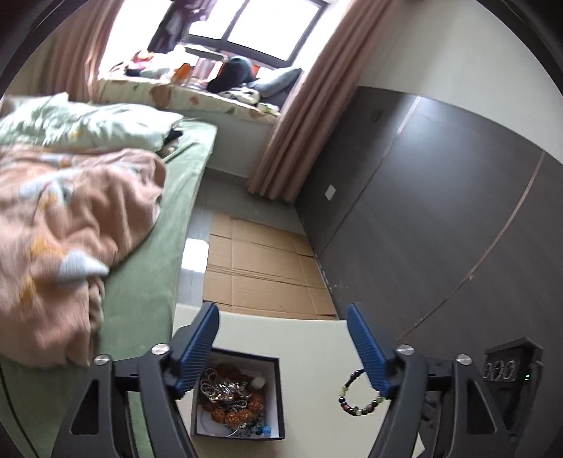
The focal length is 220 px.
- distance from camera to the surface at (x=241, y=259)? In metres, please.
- From the lens, the surface at (x=241, y=259) is about 1.113 m away.
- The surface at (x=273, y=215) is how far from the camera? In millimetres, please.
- From the lens, the surface at (x=273, y=215) is about 1621 mm away.
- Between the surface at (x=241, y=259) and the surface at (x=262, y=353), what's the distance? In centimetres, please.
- The direct distance between the surface at (x=241, y=259) and the surface at (x=262, y=353) works out to 82.6 cm.
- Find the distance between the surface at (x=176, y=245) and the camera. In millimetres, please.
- The surface at (x=176, y=245) has a depth from the camera of 422 mm.
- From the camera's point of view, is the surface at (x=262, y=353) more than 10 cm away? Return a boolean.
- true
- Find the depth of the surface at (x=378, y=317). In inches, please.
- The distance between the lens and the surface at (x=378, y=317) is 32.7 in.
